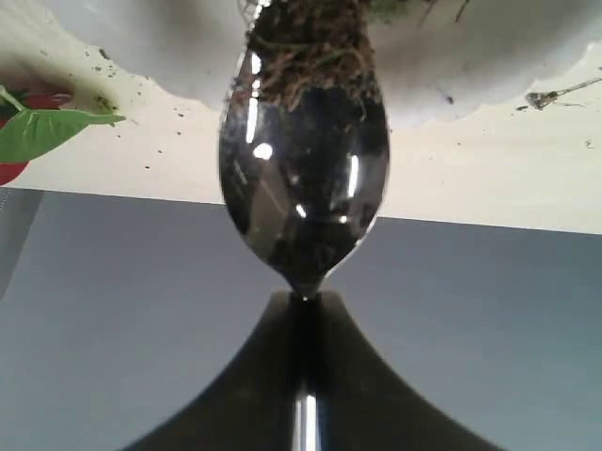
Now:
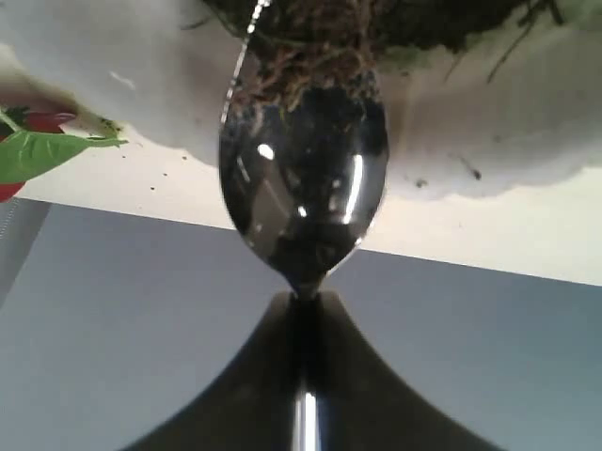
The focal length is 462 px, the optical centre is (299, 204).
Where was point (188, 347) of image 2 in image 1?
[190, 323]
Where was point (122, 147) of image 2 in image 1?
[117, 126]
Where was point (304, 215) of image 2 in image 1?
moved
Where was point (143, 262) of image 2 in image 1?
[139, 245]
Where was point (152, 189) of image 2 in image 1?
[147, 168]
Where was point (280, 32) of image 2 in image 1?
moved
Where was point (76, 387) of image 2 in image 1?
[84, 370]
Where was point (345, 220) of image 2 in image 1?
moved
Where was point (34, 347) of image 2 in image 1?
[38, 335]
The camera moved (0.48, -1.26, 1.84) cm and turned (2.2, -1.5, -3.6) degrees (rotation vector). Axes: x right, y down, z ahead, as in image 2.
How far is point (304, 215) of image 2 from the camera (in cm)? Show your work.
In image 1: it moved, so can't triangulate
Depth by eye ≈ 10.5 cm
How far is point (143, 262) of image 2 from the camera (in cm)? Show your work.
In image 1: (139, 245)
Lens distortion: small
With the camera's turn undone = (139, 245) rotated by (-2.2, 1.5, 3.6) degrees = (149, 253)
Parallax in y = 253 - 262 = -9 px, too small to triangulate
Depth by eye ≈ 80.3 cm
